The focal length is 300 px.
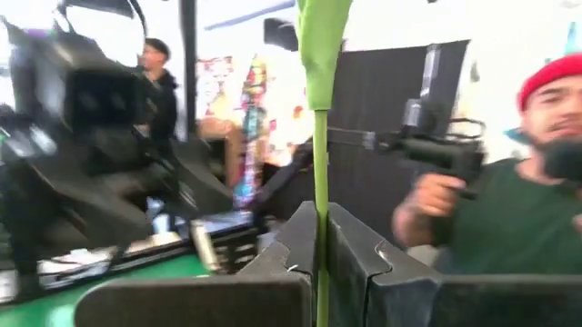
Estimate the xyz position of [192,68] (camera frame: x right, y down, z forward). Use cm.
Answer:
(-26.1, -25.3, 75.6)

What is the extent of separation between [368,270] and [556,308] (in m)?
0.030

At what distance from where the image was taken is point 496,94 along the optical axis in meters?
1.594

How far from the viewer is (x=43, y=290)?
2.148 feet

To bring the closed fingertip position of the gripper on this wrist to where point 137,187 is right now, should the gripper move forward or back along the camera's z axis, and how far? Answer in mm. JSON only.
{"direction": "forward", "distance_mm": 97}

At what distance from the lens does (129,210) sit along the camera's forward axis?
5.94 inches

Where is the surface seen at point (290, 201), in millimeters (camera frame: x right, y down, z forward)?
(-35, 371, 3172)

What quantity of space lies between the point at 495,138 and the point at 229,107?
2.445 meters

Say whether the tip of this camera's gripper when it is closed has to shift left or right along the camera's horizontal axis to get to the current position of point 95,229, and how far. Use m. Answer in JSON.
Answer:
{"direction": "left", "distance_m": 0.116}

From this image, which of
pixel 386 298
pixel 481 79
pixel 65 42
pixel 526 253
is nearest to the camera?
pixel 386 298

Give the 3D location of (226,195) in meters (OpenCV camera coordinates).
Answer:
(-0.043, 0.019, 0.190)

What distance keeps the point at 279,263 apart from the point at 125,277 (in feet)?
2.718

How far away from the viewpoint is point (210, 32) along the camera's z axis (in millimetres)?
3345

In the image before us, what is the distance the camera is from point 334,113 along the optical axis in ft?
7.804

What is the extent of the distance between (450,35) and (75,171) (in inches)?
79.52

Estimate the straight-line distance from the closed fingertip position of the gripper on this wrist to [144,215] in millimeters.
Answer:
97

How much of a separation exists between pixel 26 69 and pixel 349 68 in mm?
2207

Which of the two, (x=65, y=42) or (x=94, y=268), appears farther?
(x=94, y=268)

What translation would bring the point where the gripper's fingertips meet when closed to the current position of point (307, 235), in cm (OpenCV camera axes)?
(-0.6, -0.1, -3.3)

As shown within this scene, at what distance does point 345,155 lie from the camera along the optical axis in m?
2.510

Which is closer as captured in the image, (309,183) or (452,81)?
(452,81)

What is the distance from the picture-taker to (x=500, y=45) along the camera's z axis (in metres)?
1.559

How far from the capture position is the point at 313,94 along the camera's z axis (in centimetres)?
10.0

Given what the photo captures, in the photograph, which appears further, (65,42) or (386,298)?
(65,42)

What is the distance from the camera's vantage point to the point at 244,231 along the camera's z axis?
1.007 meters

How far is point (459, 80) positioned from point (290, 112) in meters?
1.396

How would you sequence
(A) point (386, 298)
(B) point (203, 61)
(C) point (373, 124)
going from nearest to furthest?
(A) point (386, 298), (C) point (373, 124), (B) point (203, 61)
